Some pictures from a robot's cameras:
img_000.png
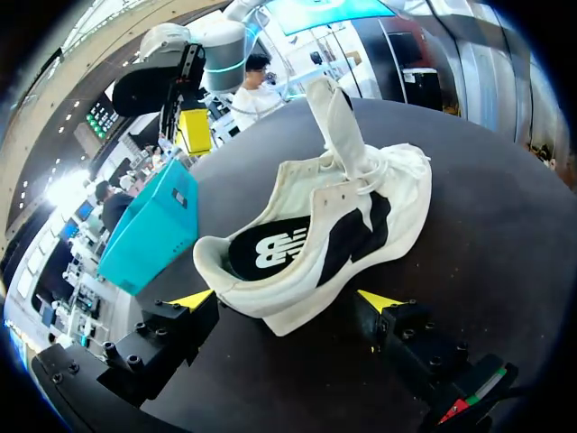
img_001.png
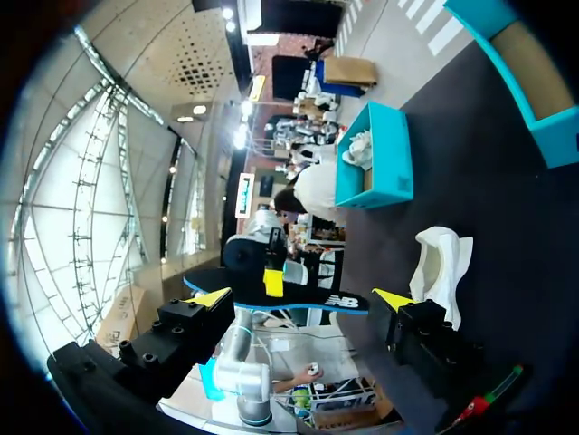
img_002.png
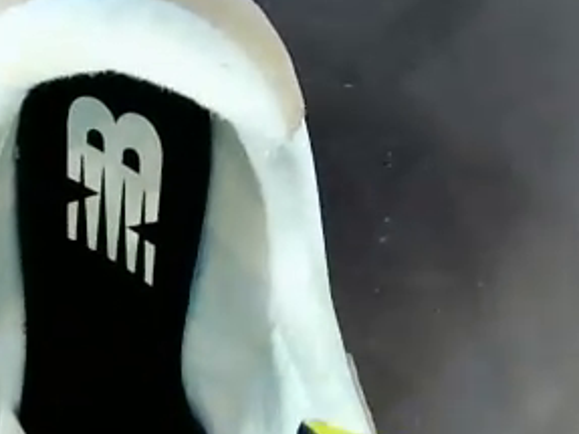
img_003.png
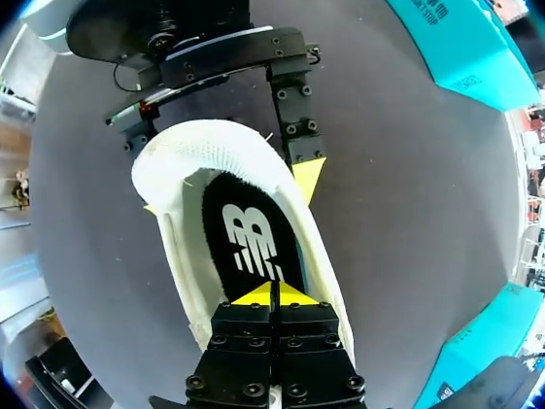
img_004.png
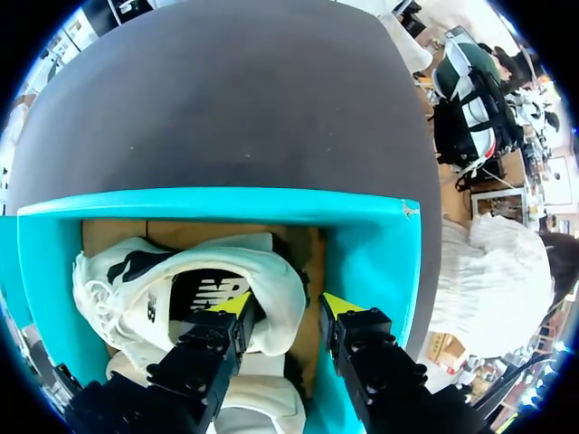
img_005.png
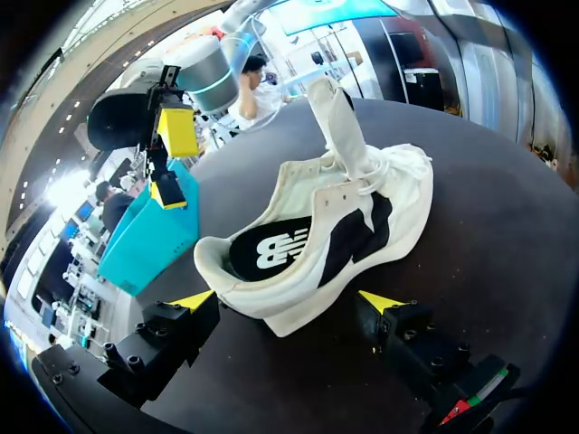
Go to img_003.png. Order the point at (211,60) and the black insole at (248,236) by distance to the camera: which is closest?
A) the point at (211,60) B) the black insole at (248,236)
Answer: A)
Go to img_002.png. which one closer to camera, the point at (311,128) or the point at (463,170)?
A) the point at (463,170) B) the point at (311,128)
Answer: B)
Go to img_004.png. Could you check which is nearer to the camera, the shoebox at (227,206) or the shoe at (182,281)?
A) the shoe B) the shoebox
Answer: B)
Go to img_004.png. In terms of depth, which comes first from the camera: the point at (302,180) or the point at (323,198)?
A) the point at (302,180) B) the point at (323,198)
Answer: B)
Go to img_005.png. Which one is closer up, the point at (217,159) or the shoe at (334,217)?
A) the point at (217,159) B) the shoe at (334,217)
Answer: B)
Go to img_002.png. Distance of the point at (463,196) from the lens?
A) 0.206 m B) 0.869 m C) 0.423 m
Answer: A)
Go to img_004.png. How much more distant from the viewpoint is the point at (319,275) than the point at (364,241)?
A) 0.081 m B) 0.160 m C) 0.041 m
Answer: A)
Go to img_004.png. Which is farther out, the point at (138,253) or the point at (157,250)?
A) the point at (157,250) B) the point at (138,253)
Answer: A)
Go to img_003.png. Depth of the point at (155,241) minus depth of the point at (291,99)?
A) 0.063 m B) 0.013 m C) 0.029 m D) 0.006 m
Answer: A)
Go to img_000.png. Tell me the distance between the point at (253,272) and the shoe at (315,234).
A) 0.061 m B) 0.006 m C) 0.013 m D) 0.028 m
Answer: A)
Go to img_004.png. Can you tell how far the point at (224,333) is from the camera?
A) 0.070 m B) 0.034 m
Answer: A)
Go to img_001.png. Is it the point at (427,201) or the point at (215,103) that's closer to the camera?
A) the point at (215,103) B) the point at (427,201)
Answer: B)
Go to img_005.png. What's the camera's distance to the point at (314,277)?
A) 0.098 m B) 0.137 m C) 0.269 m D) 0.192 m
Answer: B)
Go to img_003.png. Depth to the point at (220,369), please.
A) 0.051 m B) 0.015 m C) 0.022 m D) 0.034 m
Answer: A)
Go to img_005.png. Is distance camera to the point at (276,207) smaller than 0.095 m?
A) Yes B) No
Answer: B)
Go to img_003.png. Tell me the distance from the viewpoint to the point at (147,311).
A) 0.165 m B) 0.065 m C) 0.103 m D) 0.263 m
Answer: A)
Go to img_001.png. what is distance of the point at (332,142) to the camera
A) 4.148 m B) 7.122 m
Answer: A)
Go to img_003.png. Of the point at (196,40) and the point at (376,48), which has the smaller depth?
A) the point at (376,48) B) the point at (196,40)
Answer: B)
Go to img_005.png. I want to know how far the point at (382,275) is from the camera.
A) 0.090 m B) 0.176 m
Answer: B)
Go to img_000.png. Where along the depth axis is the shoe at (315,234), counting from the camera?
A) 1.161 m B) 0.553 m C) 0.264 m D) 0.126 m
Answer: D)
